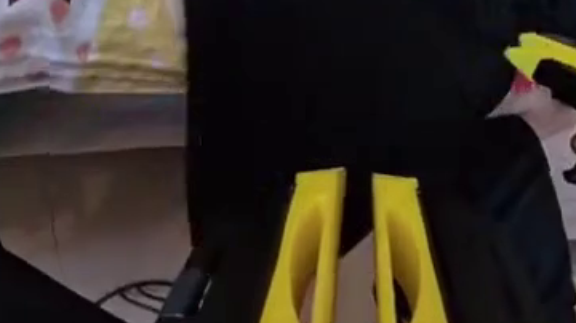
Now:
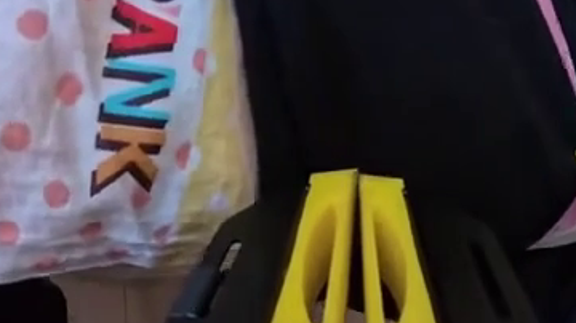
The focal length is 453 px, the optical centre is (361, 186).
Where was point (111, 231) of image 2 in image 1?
[31, 47]
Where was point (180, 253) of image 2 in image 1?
[101, 75]
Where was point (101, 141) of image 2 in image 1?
out of view
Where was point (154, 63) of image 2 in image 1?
out of view
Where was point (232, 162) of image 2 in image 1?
out of view
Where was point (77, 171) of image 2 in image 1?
out of view
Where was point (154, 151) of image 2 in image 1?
out of view
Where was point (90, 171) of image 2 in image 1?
out of view
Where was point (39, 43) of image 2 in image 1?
out of view
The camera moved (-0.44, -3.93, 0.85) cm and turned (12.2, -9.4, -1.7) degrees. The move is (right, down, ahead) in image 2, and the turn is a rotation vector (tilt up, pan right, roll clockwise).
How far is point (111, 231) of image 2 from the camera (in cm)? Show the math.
Same point in image 1: (31, 47)
Lens distortion: too large to triangulate
Depth ~ 14.9 cm
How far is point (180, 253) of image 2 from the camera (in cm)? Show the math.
Same point in image 1: (101, 75)
Lens distortion: too large to triangulate
Depth ~ 17.6 cm
